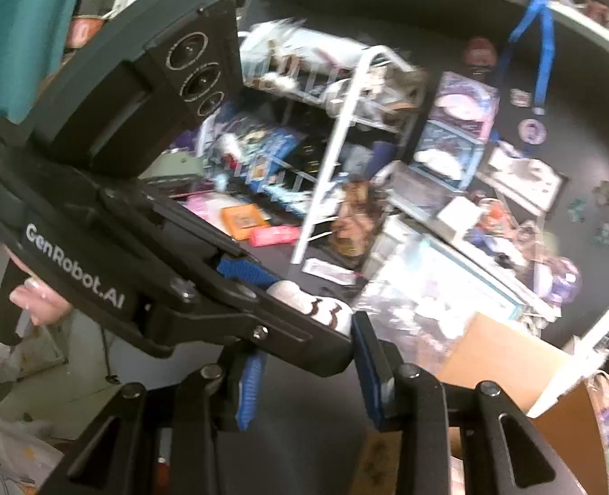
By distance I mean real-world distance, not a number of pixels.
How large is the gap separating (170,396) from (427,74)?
568mm

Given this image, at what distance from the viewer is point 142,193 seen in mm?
112

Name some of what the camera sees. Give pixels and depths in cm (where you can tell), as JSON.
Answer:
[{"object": "orange tray", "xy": [244, 221], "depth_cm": 49.4}, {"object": "white wire rack", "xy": [333, 152]}, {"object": "pink bottle", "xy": [274, 235], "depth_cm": 47.4}]

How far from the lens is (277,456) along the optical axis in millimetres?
203

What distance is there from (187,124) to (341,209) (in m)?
0.391

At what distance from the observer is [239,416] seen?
0.218ft

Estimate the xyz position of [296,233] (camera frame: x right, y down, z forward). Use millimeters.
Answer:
(-14, -26, 507)

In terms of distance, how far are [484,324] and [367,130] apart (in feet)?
1.527

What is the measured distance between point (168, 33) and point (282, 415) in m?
0.299

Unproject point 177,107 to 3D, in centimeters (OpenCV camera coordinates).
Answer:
(-5.5, -6.0, 10.0)

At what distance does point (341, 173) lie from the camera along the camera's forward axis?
440 millimetres

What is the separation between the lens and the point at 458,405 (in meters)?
0.064

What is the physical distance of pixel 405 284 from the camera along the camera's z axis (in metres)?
0.358

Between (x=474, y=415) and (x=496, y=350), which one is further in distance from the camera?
(x=496, y=350)

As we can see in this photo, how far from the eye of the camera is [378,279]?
0.369m

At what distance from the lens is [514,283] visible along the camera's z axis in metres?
0.303

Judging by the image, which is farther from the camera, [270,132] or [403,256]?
[270,132]

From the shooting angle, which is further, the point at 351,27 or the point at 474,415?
the point at 351,27
